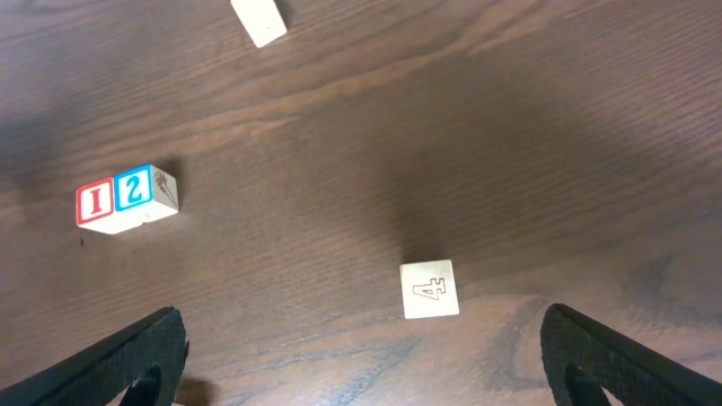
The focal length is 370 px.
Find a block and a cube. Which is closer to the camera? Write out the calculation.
Block: pixel (426, 276), depth ≈ 20.6 cm
Cube: pixel (129, 199), depth ≈ 25.4 cm
Comparison: 20.6 < 25.4
Closer to the camera: block
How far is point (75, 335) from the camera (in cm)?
26.3
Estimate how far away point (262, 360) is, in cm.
23.7
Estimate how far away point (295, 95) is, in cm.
29.4
